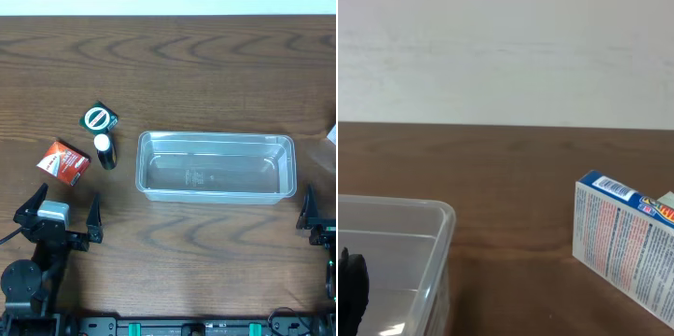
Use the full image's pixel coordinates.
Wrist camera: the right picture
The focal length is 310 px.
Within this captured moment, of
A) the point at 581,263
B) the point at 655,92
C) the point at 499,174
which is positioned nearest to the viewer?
the point at 581,263

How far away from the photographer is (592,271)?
30.9 cm

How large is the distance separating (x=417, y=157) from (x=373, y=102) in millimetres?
179

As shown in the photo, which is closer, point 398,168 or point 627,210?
point 627,210

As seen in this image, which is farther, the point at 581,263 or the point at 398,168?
the point at 398,168

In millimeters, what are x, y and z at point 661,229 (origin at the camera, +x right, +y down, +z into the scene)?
(113, 45, 222)

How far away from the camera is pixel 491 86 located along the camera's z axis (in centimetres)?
57.1

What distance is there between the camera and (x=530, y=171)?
47.2 centimetres

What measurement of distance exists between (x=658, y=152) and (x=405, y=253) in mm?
444

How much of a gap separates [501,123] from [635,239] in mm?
407

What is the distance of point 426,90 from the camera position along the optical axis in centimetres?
58.1

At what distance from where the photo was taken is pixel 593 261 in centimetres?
29.9

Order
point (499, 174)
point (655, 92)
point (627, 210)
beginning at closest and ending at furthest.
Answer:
point (627, 210), point (499, 174), point (655, 92)

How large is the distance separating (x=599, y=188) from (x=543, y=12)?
36.8 cm

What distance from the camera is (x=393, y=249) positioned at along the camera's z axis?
0.26 m

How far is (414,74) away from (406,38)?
6.2 centimetres

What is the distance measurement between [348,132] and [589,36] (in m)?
0.46

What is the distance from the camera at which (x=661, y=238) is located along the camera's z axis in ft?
0.73

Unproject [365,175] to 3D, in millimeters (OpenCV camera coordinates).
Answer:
(-203, 11, 464)

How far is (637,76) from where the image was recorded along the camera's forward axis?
0.55 metres

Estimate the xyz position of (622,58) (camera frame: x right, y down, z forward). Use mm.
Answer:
(204, -192, 536)

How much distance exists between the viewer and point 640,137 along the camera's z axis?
1.886 feet

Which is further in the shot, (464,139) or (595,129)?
(595,129)
